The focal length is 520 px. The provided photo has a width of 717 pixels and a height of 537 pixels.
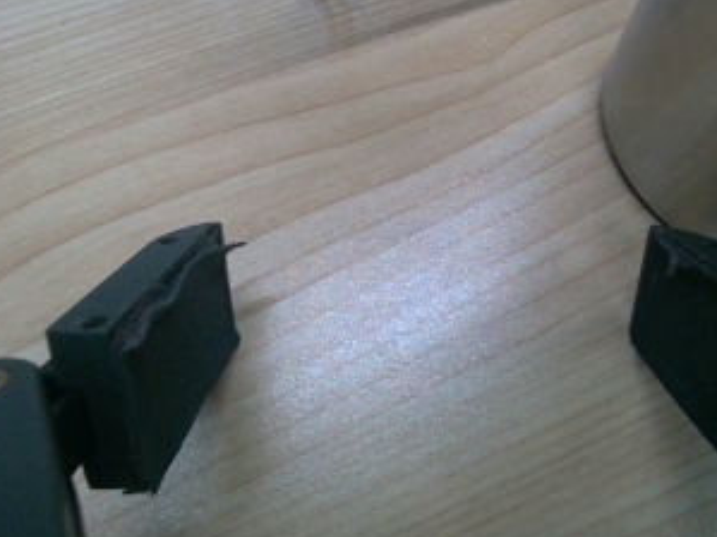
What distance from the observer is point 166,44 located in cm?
14.1

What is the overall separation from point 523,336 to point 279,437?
5.1 cm

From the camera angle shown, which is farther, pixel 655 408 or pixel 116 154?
pixel 116 154

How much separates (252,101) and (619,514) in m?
0.119

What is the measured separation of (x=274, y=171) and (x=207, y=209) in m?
0.017

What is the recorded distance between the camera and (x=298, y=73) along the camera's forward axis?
0.134 m

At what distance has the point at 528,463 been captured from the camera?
0.304 feet

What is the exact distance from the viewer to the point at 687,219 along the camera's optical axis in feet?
0.331

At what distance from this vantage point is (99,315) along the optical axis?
0.066 meters

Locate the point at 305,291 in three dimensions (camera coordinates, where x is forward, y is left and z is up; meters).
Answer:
(0.109, 0.011, -0.005)

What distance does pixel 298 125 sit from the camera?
0.127 meters

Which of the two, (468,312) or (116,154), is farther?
(116,154)

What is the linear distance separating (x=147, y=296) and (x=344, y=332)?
0.143 feet

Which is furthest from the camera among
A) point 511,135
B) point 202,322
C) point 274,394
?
point 511,135

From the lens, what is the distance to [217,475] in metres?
0.096

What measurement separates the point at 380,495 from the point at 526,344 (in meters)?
0.040

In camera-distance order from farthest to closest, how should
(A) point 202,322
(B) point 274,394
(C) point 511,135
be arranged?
(C) point 511,135
(B) point 274,394
(A) point 202,322

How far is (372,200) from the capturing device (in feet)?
0.385

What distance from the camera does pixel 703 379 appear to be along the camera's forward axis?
0.071 m

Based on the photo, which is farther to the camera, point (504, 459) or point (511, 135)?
point (511, 135)

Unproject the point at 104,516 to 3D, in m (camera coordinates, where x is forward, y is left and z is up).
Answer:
(0.094, 0.044, -0.043)

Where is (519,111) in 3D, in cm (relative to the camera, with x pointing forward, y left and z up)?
(12.5, -4.0, 3.9)

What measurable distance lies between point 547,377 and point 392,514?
3.9 cm
